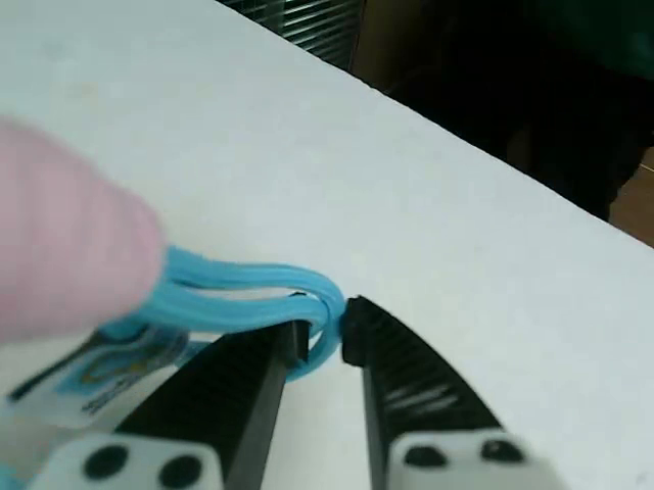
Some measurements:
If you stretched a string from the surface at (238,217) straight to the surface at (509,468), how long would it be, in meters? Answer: I get 0.185m.
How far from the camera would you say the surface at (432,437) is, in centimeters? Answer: 8.1cm, roughly.
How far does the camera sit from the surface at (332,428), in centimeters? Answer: That's 17.6cm.
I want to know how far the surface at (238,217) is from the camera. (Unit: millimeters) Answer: Estimated at 233mm.
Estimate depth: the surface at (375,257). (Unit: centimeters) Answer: Somewhere near 23.2cm.
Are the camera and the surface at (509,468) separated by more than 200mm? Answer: no
